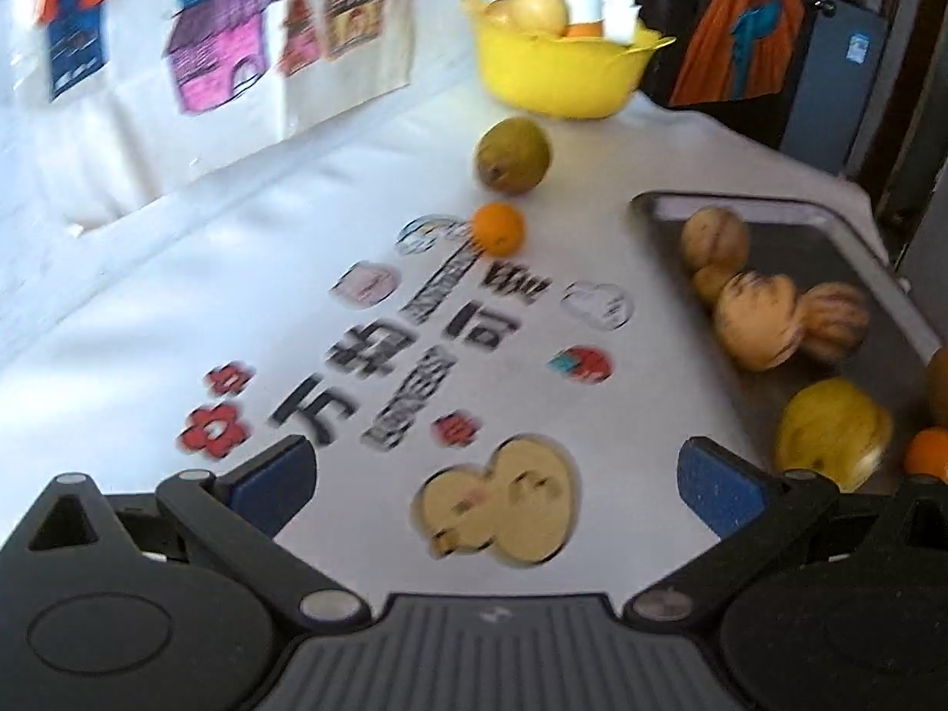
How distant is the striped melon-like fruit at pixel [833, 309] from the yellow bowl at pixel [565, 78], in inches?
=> Approximately 13 in
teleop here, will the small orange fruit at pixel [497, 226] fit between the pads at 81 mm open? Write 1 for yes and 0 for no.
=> 1
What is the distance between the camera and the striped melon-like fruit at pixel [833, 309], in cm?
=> Approximately 28 cm
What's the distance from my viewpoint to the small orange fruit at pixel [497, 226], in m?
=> Approximately 0.33 m
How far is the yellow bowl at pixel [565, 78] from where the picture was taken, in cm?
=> Approximately 50 cm
